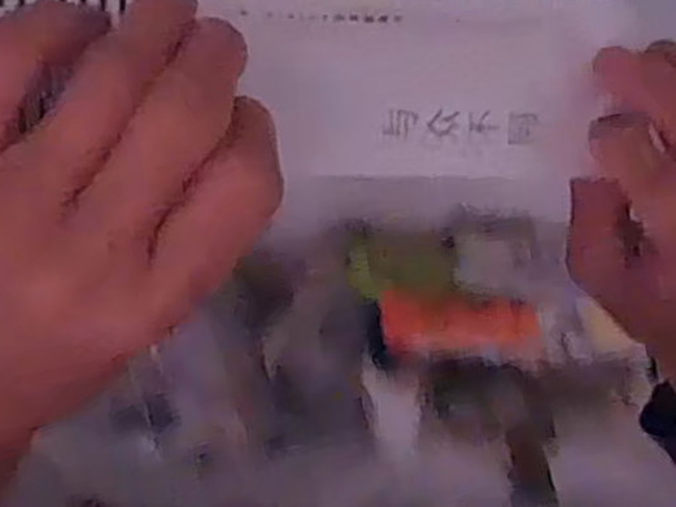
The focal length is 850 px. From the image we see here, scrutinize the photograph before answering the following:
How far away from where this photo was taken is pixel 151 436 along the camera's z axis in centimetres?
66.6

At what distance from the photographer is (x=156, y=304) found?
21.0 cm

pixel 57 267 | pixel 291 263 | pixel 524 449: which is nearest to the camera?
pixel 57 267

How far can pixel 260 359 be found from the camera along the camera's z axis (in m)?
0.675

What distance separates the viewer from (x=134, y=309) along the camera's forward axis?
0.684 ft

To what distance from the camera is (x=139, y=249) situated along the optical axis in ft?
0.664

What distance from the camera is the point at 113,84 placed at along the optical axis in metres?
0.200

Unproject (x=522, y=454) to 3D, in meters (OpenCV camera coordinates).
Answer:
(0.167, 0.182, 0.760)

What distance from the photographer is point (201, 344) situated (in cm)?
66.0

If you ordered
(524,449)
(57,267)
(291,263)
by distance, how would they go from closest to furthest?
(57,267), (291,263), (524,449)

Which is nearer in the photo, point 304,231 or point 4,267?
point 4,267

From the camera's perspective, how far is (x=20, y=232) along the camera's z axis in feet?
0.675

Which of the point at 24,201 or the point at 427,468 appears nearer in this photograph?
the point at 24,201

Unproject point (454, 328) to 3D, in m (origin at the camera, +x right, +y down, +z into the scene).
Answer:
(0.095, 0.060, 0.678)

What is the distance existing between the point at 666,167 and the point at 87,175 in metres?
0.155

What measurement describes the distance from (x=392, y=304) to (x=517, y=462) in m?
0.207

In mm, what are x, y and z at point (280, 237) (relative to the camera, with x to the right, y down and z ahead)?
(-43, -12, 668)

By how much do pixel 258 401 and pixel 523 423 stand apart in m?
0.241

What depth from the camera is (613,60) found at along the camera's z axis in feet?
0.831

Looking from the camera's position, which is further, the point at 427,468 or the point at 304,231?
the point at 427,468

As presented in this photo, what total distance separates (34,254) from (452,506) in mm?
692

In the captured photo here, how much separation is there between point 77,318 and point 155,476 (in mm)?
498

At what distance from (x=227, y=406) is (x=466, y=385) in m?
0.257
